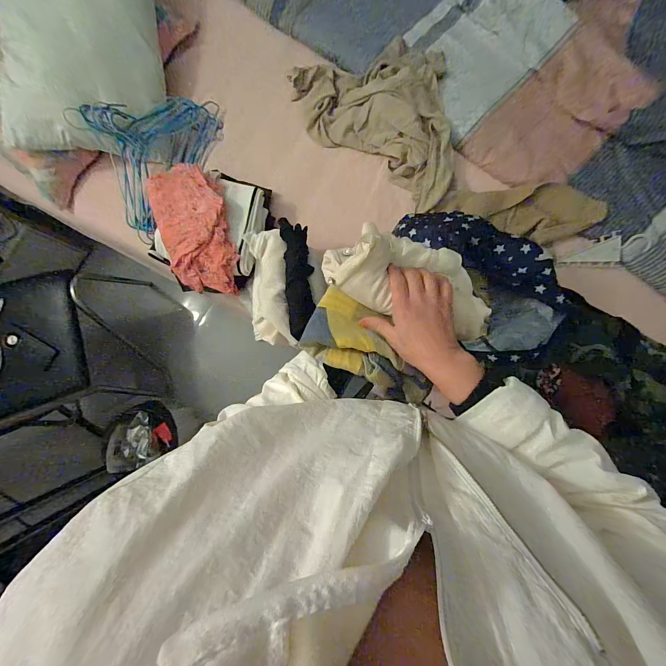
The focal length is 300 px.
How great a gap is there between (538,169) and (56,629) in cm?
113.7

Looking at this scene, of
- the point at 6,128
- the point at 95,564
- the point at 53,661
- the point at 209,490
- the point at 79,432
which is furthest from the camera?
the point at 79,432

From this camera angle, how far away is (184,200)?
73.7cm

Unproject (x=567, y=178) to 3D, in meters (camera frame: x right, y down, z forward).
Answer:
(0.643, -0.423, 0.821)

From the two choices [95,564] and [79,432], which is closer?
[95,564]

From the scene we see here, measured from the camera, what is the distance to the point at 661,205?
2.734ft

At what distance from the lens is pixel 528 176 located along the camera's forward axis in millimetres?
834

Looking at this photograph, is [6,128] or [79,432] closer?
[6,128]

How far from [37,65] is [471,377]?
108.8 centimetres

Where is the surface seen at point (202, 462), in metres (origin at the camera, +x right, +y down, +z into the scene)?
(-0.094, 0.093, 0.215)

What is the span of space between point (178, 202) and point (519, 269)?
834mm

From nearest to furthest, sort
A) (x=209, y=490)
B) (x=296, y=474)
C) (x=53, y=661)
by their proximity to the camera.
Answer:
(x=53, y=661) < (x=209, y=490) < (x=296, y=474)

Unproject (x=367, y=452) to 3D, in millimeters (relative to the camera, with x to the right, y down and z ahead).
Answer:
(27, 93, 234)

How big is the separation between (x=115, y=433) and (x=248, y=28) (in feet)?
4.35

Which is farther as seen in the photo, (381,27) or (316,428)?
(381,27)

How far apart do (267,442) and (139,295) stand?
3.957 feet

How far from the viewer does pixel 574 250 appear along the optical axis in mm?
858

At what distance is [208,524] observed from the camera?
0.18m

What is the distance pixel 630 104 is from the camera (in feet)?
2.61

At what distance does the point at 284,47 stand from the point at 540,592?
4.013 ft

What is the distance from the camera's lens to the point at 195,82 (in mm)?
841

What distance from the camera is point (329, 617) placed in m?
0.12

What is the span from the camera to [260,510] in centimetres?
18.6
